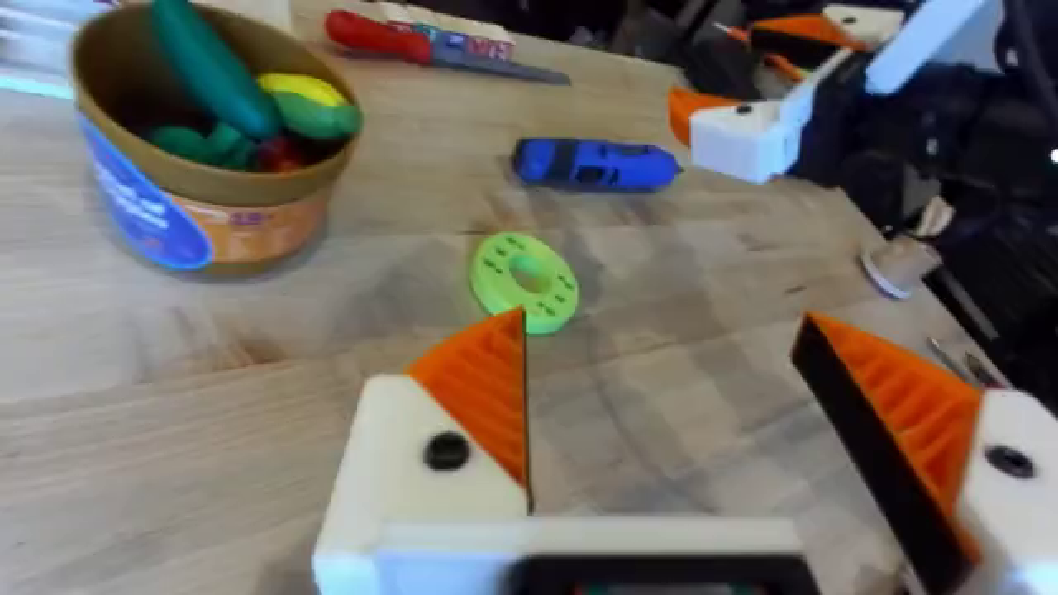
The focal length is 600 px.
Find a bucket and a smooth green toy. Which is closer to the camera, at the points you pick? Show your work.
Bucket: pixel (210, 220), depth ≈ 30.7 cm
Smooth green toy: pixel (523, 278), depth ≈ 48.4 cm
Comparison: 30.7 < 48.4
Answer: bucket
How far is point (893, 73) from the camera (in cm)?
33.3
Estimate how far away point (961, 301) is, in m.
1.603
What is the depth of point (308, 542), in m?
0.302
